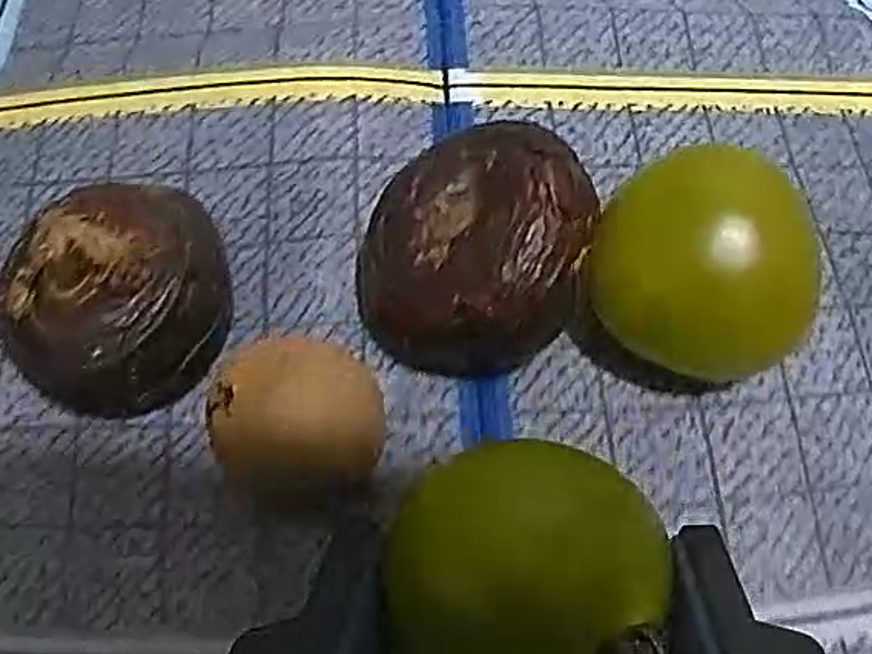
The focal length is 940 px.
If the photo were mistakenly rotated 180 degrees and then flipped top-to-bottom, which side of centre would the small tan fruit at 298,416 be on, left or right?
right
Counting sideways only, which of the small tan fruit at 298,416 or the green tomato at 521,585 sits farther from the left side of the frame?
the green tomato
